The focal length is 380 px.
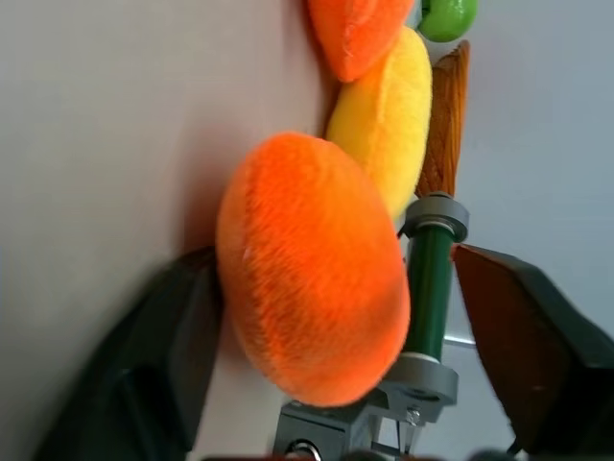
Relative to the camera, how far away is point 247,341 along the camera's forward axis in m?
0.085

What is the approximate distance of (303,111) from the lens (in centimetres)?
15.2

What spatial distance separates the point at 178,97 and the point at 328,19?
0.077 m

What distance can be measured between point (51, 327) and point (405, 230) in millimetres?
214

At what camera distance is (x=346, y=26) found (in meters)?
0.132

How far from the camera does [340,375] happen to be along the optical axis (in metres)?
0.090

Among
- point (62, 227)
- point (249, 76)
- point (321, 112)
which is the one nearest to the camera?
point (62, 227)

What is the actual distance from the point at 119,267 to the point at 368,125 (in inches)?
4.76

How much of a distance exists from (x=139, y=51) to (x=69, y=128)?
0.022 metres

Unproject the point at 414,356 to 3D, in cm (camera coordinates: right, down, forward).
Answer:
(5.5, 6.3, 19.0)

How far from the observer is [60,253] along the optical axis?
0.061 meters

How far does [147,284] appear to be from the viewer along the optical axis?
77mm

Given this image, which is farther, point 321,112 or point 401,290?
point 321,112

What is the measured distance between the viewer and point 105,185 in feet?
0.217

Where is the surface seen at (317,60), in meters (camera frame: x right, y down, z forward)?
(0.005, -0.071, 0.157)

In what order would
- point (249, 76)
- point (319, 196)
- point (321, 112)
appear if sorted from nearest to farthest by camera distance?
point (319, 196) < point (249, 76) < point (321, 112)

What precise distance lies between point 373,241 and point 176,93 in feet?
0.181

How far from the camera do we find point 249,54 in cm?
10.8

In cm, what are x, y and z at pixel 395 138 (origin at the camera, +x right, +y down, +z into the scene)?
(3.8, -4.0, 16.0)

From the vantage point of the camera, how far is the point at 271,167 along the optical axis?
0.268 ft

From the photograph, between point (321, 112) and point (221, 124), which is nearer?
point (221, 124)

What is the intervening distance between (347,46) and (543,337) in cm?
11.9

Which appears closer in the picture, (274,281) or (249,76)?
(274,281)
